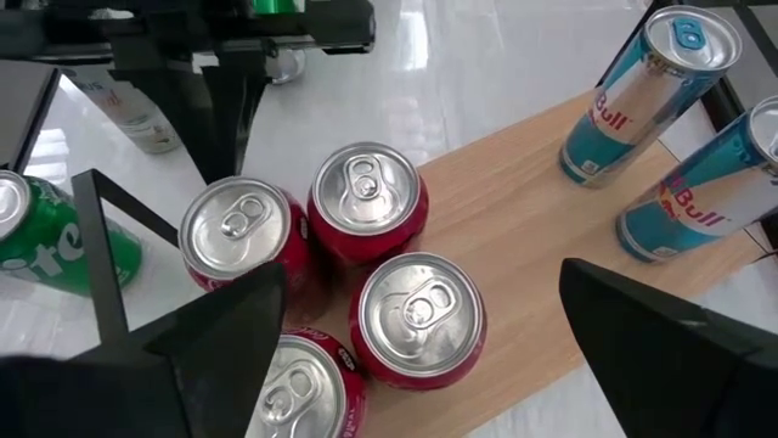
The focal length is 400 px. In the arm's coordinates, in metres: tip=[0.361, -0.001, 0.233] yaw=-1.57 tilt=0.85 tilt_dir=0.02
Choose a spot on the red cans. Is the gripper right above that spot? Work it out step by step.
Red cans: at (364, 200)
Going straight down, the gripper lands at: (416, 338)
Error right in the picture ≈ -0.024 m
Error up in the picture ≈ 0.065 m
Picture right, in the arm's axes = (cos(yaw), sin(yaw)) = (cos(-1.57), sin(-1.57)) = (0.001, -1.000)
Picture up, in the arm's axes = (-sin(yaw), cos(yaw)) = (1.000, 0.001)
Move = error right × picture right + error up × picture up = -0.024 × (0.001, -1.000) + 0.065 × (1.000, 0.001) = (0.065, 0.024) m
New position = tip + move = (0.361, -0.001) + (0.065, 0.024) = (0.426, 0.023) m
Length of the move = √(0.065² + 0.024²) = 0.069 m
Lined up (within 0.02 m)? 0.069 ≥ 0.02, so no
